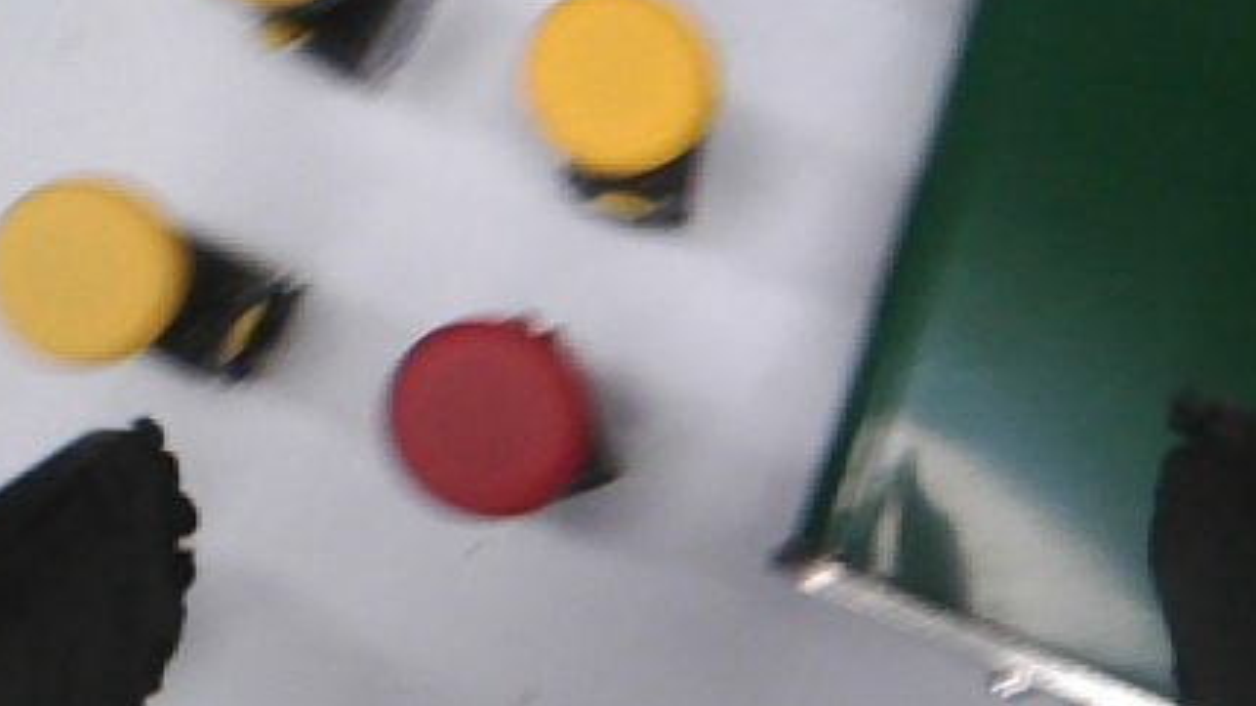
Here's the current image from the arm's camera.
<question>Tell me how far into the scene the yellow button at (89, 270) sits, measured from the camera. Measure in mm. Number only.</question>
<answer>274</answer>
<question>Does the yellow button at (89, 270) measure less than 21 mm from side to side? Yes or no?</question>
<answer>No.</answer>
